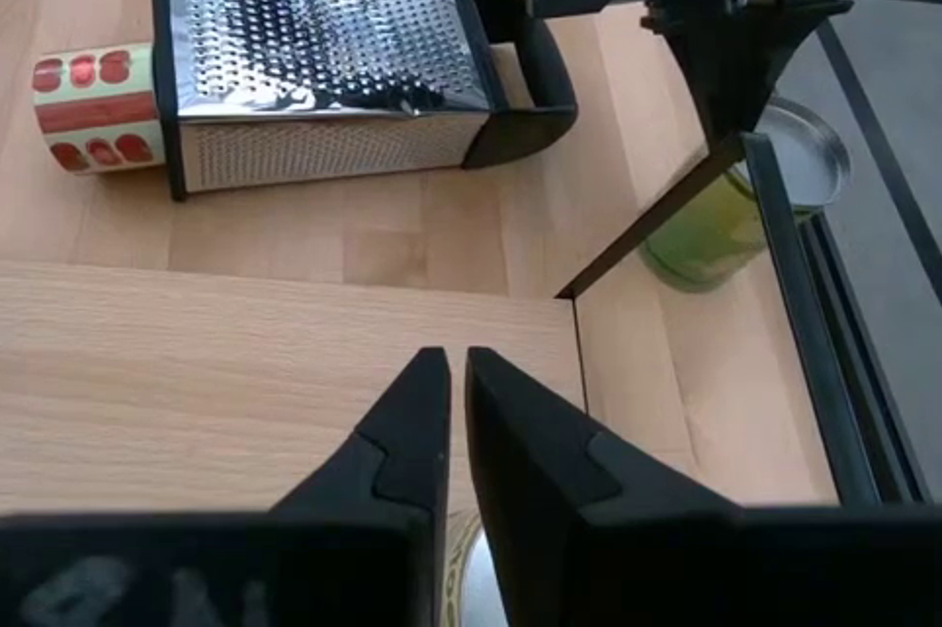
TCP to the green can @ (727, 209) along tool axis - 19.9 centimeters
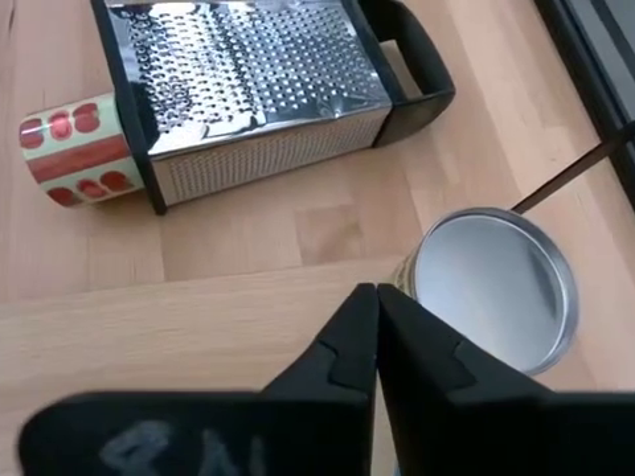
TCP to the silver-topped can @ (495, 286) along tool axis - 5.2 centimeters
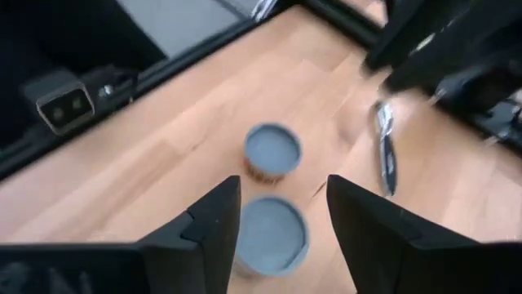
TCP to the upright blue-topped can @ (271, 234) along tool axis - 8.4 centimeters
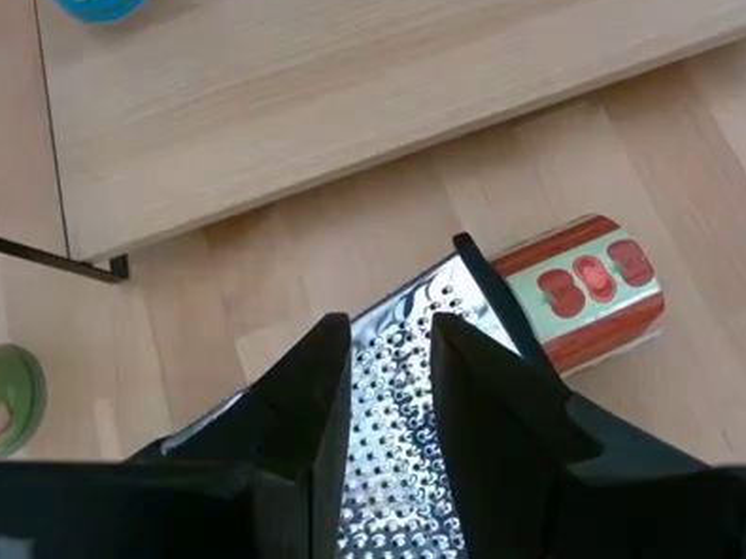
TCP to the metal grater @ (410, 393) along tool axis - 11.5 centimeters
